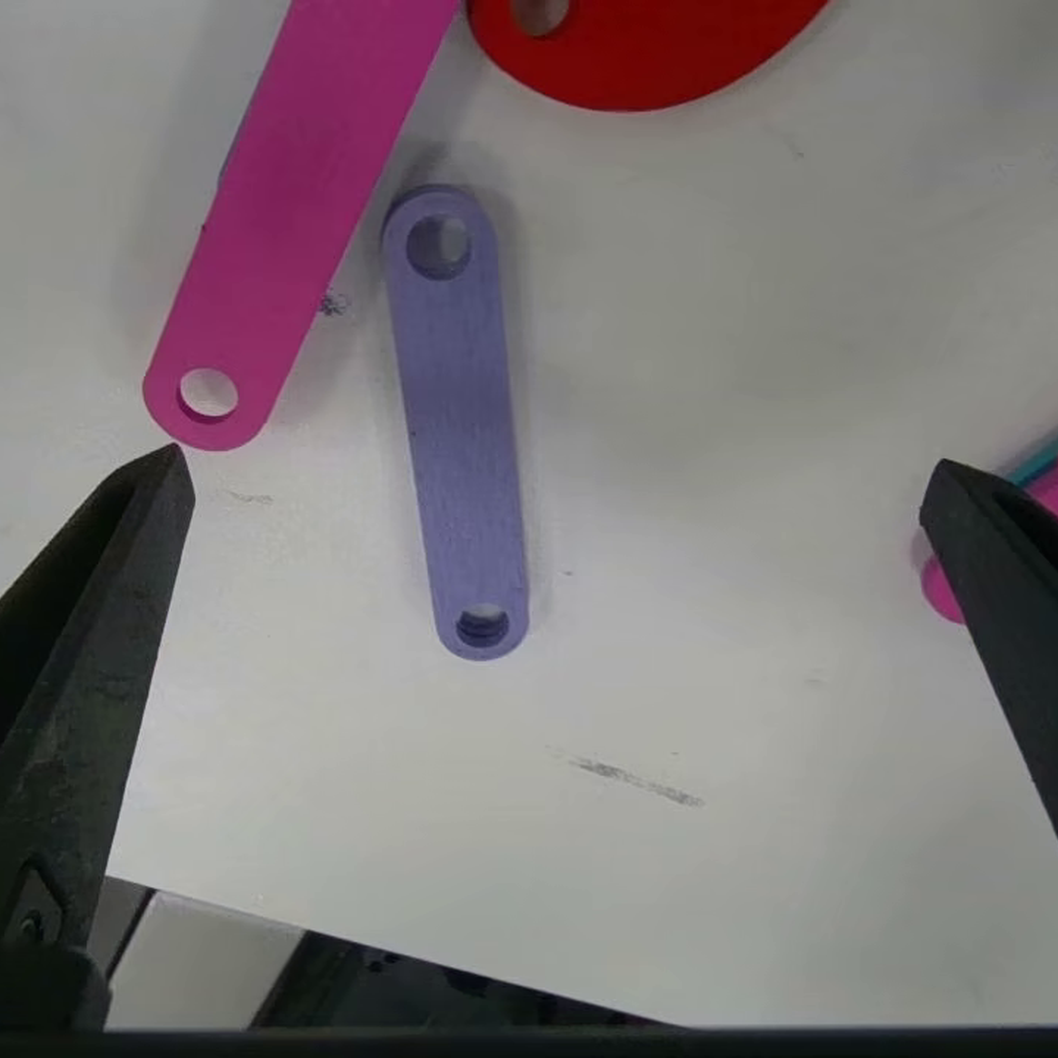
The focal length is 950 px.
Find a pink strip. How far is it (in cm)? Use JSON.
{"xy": [294, 219], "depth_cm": 13.7}
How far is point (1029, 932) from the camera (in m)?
0.250
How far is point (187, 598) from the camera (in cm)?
18.1
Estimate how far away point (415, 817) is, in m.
0.213
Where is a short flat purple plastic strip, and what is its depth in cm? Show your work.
Location: (459, 426)
Edges: (406, 427), (512, 417)
Size in the image = √((512 − 406)² + (427 − 417)²) = 106 px
Physical size ≈ 1.8 cm
Distance from the camera = focal length × physical size / size in the image = 950 × 1.8 / 106 = 16.1 cm
